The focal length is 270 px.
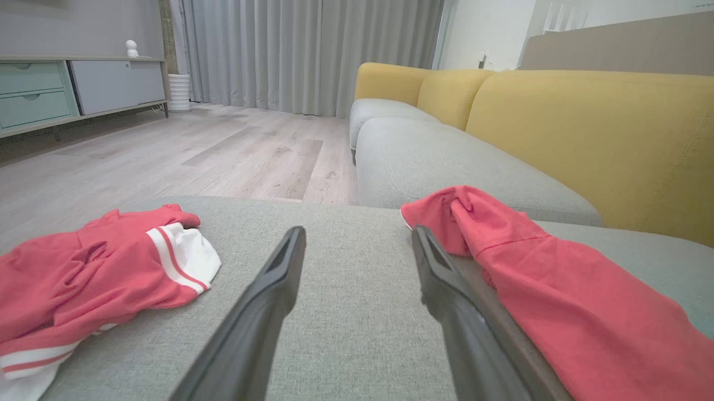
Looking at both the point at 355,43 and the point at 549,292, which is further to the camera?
the point at 355,43

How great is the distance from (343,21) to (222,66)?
5.159ft

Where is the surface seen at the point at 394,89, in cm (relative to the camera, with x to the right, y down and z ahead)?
(36.4, -119.3, 264.2)

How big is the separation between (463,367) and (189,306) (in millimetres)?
232

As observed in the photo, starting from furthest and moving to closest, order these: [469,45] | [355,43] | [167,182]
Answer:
[355,43] → [469,45] → [167,182]

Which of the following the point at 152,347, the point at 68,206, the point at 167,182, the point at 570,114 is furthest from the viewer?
the point at 167,182

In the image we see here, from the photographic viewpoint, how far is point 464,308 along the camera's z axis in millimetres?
74

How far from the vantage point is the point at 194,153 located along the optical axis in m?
1.710

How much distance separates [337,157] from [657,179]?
1.636 meters

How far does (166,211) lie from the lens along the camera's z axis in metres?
0.326

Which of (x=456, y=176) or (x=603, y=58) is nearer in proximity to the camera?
(x=456, y=176)

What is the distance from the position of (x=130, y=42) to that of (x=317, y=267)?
306.8cm

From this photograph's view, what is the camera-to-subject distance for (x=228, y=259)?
0.928 feet

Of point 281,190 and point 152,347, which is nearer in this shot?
point 152,347

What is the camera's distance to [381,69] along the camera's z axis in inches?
101.95

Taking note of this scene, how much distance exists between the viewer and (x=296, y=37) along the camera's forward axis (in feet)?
10.382

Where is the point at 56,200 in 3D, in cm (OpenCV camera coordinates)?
(-122.3, -4.6, 104.3)

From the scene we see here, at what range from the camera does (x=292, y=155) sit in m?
1.869

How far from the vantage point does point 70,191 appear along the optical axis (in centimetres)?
111.7

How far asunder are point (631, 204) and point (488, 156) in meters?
0.378

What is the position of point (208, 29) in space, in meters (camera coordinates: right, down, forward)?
(-1.749, -2.148, 3.110)

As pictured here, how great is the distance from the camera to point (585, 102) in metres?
0.799

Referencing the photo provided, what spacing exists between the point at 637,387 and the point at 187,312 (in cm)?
33.2
